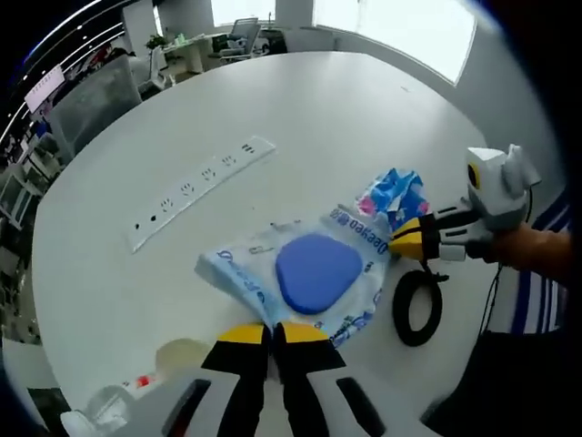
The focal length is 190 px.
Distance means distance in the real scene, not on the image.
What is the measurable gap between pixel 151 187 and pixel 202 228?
6.33 inches

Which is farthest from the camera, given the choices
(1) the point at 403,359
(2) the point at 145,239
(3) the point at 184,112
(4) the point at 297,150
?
(3) the point at 184,112

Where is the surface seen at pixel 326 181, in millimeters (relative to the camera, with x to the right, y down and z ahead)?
(65, -75, 287)

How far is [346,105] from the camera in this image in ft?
1.260

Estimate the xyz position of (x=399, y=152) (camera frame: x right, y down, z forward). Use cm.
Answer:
(23.7, -15.9, 32.0)

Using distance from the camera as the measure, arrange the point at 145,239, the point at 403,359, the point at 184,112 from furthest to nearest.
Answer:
the point at 184,112 → the point at 145,239 → the point at 403,359

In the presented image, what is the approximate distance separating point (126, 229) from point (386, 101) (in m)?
0.716

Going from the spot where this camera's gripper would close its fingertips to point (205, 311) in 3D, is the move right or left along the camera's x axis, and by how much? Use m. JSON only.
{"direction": "left", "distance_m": 0.096}

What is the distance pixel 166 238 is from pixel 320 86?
0.530m

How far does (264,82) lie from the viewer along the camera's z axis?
0.442m

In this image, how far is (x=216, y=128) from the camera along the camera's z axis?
1.149ft

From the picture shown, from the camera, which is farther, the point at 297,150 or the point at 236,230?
the point at 297,150

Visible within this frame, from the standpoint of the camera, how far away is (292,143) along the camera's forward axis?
32.2cm

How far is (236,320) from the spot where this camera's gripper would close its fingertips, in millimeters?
119

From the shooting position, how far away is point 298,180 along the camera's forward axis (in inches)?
11.32

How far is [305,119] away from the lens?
13.89 inches

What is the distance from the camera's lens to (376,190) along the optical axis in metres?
0.256

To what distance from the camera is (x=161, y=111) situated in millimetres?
422

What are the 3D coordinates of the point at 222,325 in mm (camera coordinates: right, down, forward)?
(-76, 117, 209)

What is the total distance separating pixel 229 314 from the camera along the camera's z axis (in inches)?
8.45

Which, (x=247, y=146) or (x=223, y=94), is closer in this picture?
(x=247, y=146)

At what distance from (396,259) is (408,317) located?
86 mm

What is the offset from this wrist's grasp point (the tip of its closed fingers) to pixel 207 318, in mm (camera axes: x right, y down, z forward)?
(-93, 60, 88)

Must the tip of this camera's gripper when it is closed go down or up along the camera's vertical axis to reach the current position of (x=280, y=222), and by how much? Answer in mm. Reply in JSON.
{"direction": "up", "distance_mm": 61}

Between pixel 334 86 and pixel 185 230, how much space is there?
534 mm

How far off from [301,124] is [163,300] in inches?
15.49

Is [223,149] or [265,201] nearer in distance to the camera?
[265,201]
